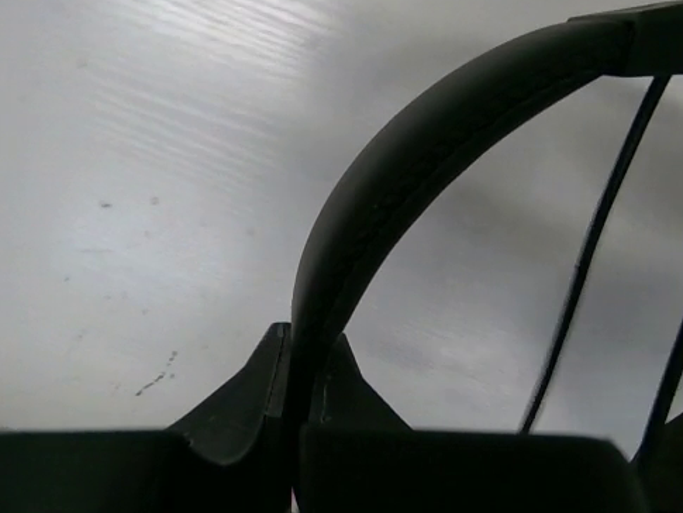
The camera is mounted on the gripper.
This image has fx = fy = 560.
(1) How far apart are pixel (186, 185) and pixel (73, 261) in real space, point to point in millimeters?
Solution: about 77 millimetres
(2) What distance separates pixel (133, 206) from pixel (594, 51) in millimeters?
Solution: about 240 millimetres
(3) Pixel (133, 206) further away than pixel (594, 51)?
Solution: yes
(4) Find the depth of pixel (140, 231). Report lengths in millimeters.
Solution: about 291 millimetres
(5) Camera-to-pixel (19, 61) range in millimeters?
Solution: about 262 millimetres
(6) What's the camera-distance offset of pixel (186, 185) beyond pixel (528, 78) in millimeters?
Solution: about 180 millimetres
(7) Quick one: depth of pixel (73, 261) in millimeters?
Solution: about 295 millimetres
